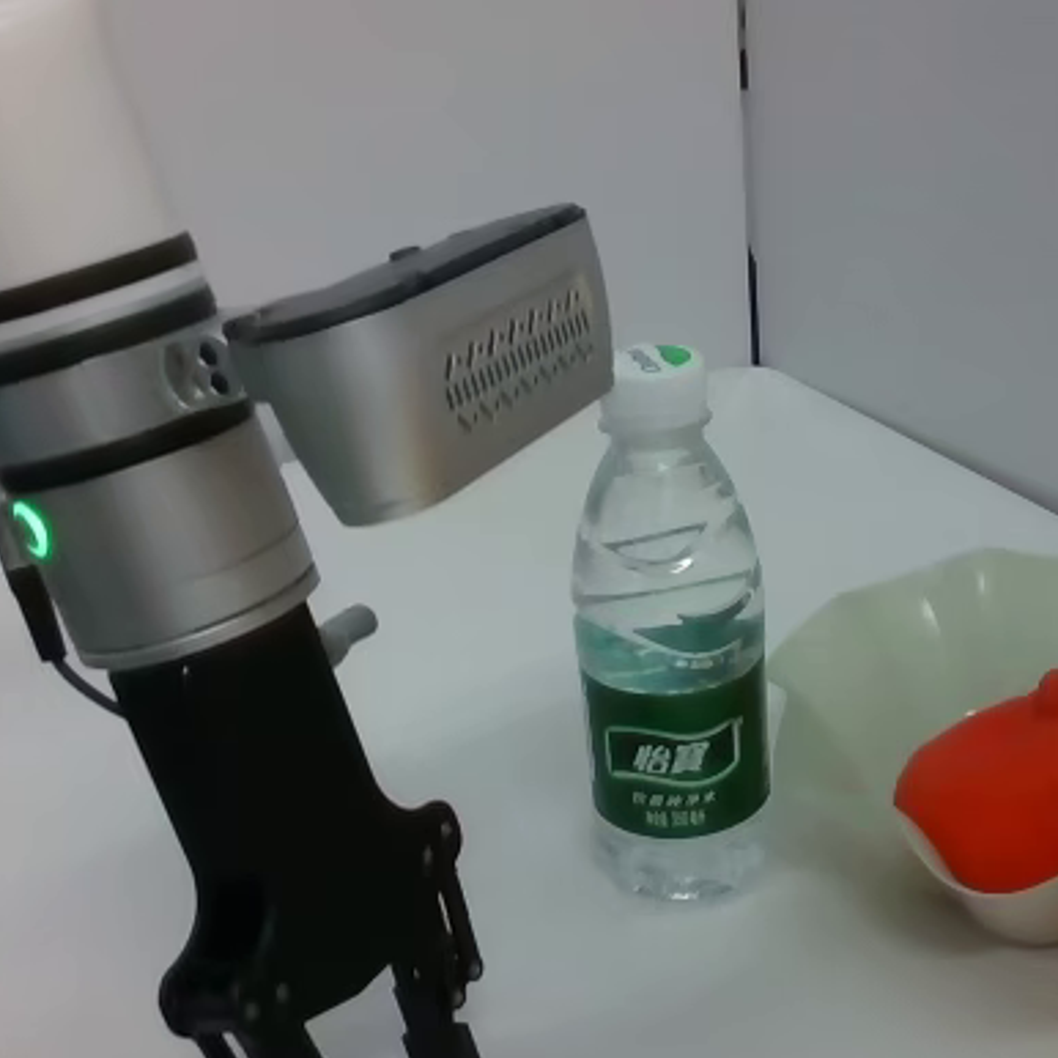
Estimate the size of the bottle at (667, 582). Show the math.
Real span ≈ 18.0 cm
Edges: (652, 345), (687, 900)
Span in pixels = sqrt((687 - 652)^2 + (900 - 345)^2) = 556 px
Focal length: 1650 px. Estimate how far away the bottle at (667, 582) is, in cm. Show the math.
Depth = focal length * real span / span in pixels = 1650 * 18.0 / 556 = 53.4 cm
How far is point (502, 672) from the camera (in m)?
0.690
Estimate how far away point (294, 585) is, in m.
0.375
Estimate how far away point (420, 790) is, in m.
0.613
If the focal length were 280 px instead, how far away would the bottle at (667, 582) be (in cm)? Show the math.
Depth = focal length * real span / span in pixels = 280 * 18.0 / 556 = 9.1 cm
